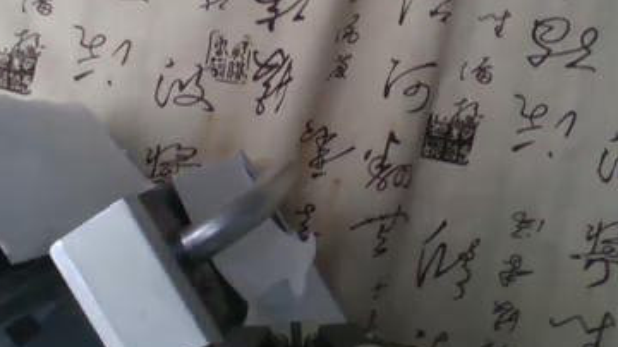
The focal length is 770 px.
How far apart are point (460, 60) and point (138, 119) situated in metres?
0.21

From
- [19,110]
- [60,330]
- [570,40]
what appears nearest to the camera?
[60,330]

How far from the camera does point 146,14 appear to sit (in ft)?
1.61

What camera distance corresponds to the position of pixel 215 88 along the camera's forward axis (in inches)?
19.43

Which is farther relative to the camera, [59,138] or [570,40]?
[570,40]

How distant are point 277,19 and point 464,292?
0.21 m

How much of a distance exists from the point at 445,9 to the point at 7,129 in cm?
26.7

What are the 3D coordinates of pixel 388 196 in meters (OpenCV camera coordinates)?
(0.050, 0.014, 0.484)

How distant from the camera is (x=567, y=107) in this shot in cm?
48.3

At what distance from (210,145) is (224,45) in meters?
0.06

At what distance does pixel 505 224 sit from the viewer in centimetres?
49.2

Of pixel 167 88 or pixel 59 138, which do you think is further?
pixel 167 88

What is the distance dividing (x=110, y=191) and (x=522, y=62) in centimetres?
26.2

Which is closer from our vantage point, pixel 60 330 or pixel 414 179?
pixel 60 330

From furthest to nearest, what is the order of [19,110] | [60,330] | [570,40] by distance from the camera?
[570,40] > [19,110] > [60,330]

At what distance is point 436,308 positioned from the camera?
49.8 cm

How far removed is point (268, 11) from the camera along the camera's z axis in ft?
1.60

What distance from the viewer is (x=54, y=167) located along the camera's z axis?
0.35 metres

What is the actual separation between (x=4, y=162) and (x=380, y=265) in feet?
0.83

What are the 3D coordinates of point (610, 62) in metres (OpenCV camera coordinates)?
(0.186, -0.069, 0.478)

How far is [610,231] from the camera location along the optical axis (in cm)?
48.9

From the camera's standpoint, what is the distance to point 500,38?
0.48m

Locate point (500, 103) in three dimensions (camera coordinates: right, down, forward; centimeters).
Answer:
(12.0, -4.4, 48.5)
